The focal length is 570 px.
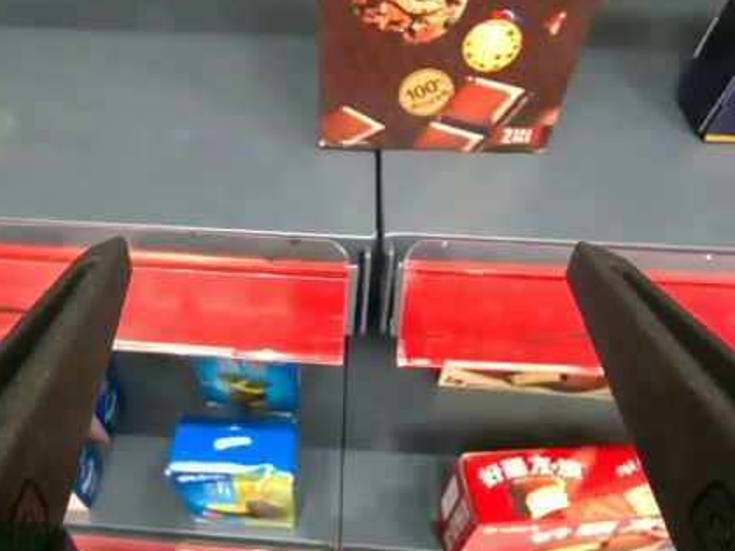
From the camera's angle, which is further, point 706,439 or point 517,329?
point 517,329

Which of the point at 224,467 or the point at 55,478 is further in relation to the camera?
the point at 224,467

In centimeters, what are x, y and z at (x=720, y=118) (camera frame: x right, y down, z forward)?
(11.9, -5.4, 20.6)

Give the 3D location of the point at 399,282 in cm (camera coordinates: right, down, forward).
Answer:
(1.0, 0.2, 18.6)

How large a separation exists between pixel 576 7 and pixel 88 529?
0.492 meters

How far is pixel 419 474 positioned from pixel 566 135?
0.345 m

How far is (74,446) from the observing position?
88 mm

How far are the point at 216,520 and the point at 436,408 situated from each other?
0.683 feet

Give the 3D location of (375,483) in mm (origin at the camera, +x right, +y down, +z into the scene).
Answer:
(5, 172, 476)

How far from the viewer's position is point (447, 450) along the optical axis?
0.493 meters

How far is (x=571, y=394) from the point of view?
0.525 m

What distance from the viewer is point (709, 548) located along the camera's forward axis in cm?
8.5

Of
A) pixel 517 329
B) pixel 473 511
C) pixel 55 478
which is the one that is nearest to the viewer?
pixel 55 478

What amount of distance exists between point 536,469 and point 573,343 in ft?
0.752

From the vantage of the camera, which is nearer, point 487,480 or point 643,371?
point 643,371

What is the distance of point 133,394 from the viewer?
51.7 cm

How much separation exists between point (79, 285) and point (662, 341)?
0.328 ft

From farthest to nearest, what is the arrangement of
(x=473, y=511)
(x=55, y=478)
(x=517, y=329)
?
(x=473, y=511), (x=517, y=329), (x=55, y=478)

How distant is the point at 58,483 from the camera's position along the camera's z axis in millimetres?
83

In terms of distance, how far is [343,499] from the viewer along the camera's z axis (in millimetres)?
467

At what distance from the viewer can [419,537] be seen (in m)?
0.451

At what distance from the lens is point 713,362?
93 millimetres

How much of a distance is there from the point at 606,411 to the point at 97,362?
500mm
